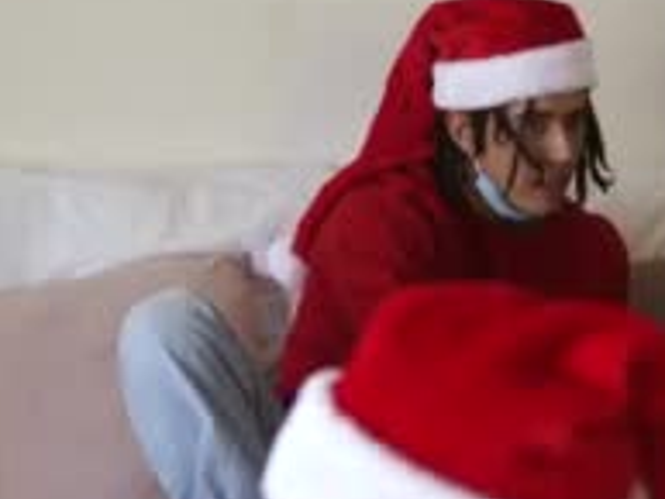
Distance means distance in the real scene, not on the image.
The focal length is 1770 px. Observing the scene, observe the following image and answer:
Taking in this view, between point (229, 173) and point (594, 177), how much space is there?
1.66 ft

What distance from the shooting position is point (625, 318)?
3.45 ft

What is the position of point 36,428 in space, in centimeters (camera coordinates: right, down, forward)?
(-36, 22, 226)

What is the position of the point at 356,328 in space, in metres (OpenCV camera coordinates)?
(0.03, 0.09, 2.12)

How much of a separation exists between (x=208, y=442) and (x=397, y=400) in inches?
41.1

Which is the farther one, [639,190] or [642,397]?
[639,190]

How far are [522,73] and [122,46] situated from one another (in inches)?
24.4

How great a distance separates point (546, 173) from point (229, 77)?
1.77 ft

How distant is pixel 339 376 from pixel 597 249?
3.72 ft

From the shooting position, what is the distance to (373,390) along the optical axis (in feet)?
3.56

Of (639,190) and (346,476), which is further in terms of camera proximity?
(639,190)

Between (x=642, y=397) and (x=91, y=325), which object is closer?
(x=642, y=397)

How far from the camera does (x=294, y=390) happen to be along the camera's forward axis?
2.17 meters

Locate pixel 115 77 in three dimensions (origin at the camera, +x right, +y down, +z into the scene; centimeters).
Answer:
(-29, -23, 248)

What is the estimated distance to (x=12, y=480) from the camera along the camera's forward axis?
2.28m

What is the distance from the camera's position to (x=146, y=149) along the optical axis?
252 centimetres

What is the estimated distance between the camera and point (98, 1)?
244 cm

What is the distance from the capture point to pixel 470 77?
6.99 ft

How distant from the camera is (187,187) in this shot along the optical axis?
2.46m

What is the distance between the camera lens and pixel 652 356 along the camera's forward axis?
1.03 metres

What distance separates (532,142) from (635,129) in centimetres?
49
